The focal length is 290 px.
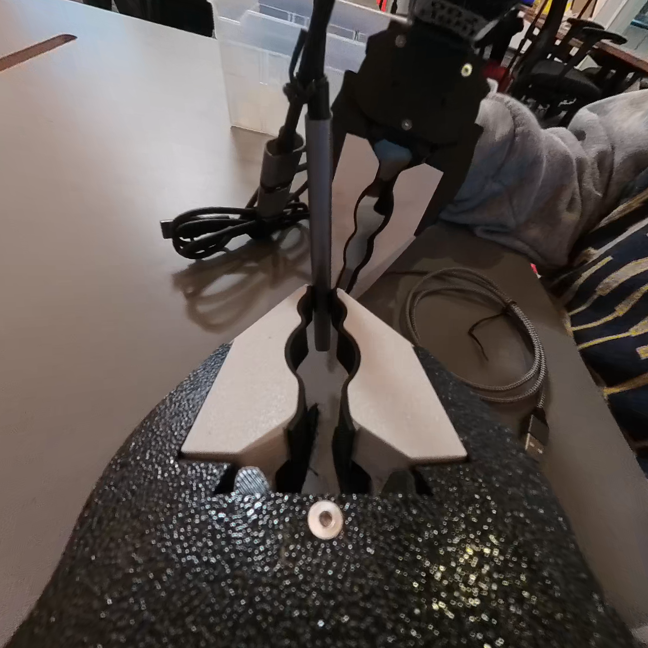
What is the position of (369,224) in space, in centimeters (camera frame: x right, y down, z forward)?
(4.6, -10.1, 29.0)

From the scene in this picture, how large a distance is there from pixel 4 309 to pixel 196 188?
16.4 centimetres

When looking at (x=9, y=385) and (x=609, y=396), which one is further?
(x=609, y=396)

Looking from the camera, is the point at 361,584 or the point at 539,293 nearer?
the point at 361,584

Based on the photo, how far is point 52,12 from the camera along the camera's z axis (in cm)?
42.6

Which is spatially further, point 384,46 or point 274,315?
point 384,46

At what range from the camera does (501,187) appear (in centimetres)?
26.5

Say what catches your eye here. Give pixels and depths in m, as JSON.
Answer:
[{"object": "table", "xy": [90, 198], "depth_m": 0.227}, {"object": "slim dark-grey hub", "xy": [320, 213], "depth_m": 0.110}]

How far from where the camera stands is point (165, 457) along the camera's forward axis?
6.3cm

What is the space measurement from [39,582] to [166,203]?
0.786ft

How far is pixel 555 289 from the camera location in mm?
294

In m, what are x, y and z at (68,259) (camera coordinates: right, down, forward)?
(-0.171, -0.044, 0.192)

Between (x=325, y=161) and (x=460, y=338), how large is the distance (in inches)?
6.80

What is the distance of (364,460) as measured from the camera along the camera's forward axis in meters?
0.074

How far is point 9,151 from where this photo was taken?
9.38 inches

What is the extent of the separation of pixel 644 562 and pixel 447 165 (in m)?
0.242

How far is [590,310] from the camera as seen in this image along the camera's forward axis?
0.250m

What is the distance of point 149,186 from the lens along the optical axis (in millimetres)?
249
